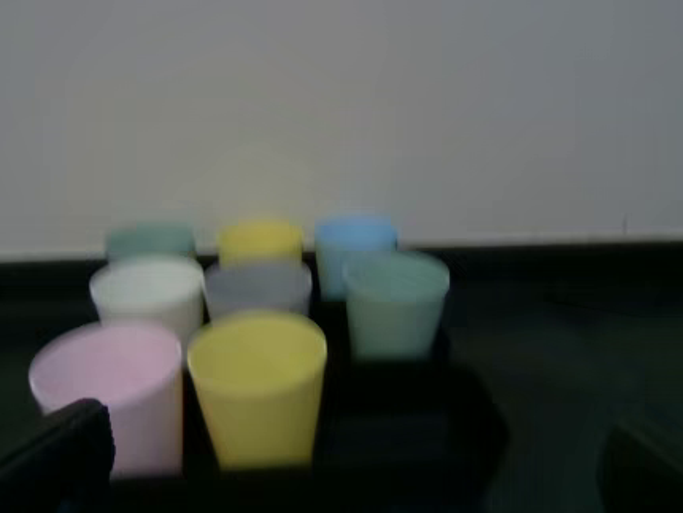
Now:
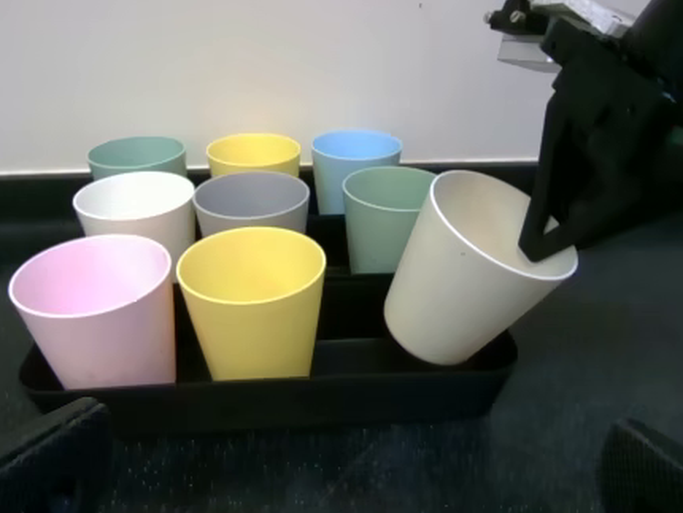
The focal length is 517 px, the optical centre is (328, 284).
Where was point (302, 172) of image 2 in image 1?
[305, 256]
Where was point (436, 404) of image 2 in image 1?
[434, 488]
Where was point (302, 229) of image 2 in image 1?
[305, 314]
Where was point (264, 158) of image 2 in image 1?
[269, 244]
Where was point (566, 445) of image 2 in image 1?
out of view
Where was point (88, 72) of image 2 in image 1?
[107, 166]
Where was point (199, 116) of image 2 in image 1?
[208, 204]
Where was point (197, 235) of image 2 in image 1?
[205, 318]
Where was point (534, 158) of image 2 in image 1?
[525, 237]
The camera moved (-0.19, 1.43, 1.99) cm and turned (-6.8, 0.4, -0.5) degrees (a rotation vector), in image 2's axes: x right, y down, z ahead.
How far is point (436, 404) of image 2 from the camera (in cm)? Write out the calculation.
In image 1: (434, 488)
Lens distortion: small
With the camera's turn undone = (434, 488) rotated by (6.8, -0.4, 0.5) degrees = (425, 421)
Parallax in y = 421 − 404 = 17 px
Pixels from centre = 421 − 284 = 137 px
Depth = (focal length × move down − pixels from centre × move ahead) ÷ parallax = (517 × 1.43 − 137 × 1.99) ÷ 17 = (739.31 − 272.63) ÷ 17 = 466.68 ÷ 17 = 27.5 cm
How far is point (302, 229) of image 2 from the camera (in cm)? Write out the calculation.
In image 1: (305, 314)
Lens distortion: small
With the camera's turn undone = (305, 314) rotated by (6.8, -0.4, 0.5) degrees = (301, 252)
Parallax in y = 252 − 229 = 23 px
Pixels from centre = 252 − 284 = -32 px
Depth = (focal length × move down − pixels from centre × move ahead) ÷ parallax = (517 × 1.43 − (-32) × 1.99) ÷ 23 = (739.31 − (-63.68)) ÷ 23 = 802.99 ÷ 23 = 34.9 cm
